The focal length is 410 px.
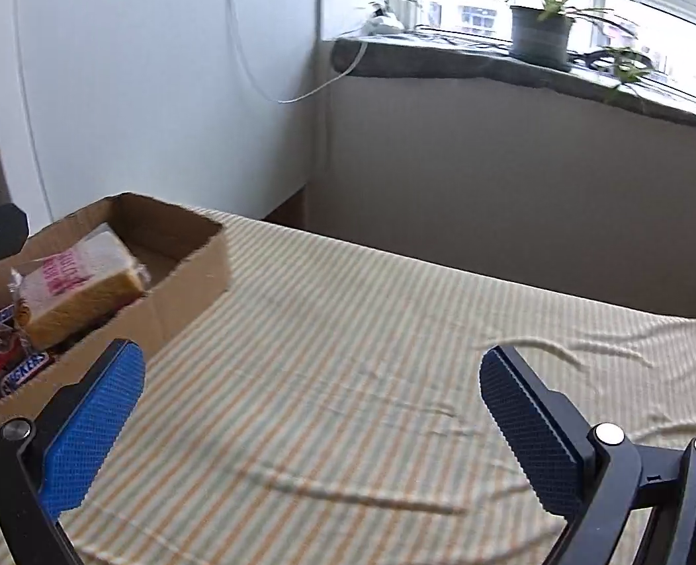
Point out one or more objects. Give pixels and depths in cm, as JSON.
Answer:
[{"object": "white wall panel", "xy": [149, 63], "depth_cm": 37.4}, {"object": "cardboard box", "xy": [188, 288], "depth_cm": 30.4}, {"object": "potted plant", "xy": [541, 23], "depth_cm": 59.1}, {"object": "striped tablecloth", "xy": [373, 406], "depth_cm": 27.7}]

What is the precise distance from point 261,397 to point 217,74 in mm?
447

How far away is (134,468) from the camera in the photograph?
0.212 m

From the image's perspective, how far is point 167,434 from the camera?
0.779 ft

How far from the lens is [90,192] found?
0.366m

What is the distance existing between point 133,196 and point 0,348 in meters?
0.213

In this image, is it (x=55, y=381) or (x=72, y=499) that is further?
(x=55, y=381)

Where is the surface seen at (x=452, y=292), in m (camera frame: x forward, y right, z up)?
(0.383, 0.100, -0.011)

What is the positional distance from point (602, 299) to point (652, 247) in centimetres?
16.0

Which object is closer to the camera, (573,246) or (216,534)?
(216,534)

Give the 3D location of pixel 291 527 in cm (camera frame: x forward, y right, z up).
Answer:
(19.9, -2.8, -14.0)

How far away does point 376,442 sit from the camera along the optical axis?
25.3cm

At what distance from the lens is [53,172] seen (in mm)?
311

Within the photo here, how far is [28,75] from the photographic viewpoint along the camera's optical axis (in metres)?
0.240

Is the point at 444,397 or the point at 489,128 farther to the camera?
the point at 489,128

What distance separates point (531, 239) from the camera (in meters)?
0.763

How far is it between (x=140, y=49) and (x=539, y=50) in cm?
69.0

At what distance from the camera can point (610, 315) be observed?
358 mm
